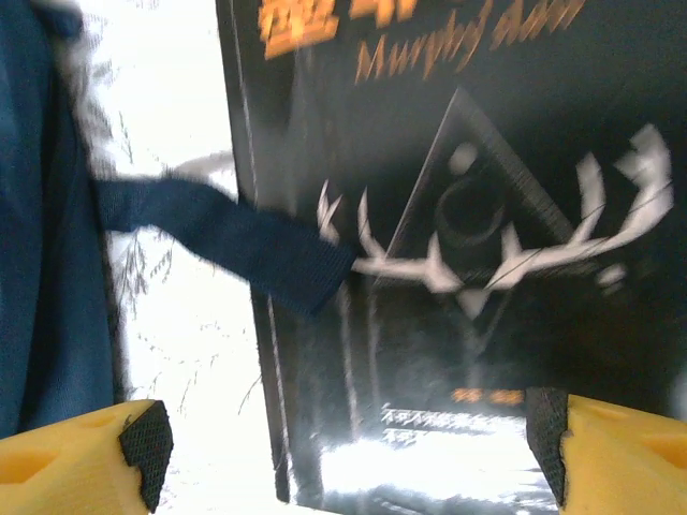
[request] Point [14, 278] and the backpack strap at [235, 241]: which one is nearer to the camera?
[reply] The backpack strap at [235, 241].
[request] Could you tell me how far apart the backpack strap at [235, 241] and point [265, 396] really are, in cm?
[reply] 6.0 centimetres.
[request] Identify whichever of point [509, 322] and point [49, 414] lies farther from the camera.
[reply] Point [49, 414].
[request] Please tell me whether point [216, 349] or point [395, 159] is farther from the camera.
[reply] Point [216, 349].
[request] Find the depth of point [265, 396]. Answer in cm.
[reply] 15.6 centimetres.
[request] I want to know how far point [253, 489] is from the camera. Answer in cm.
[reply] 16.5 centimetres.
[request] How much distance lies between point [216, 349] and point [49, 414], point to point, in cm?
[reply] 7.7 centimetres.
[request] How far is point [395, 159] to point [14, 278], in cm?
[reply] 15.0 centimetres.
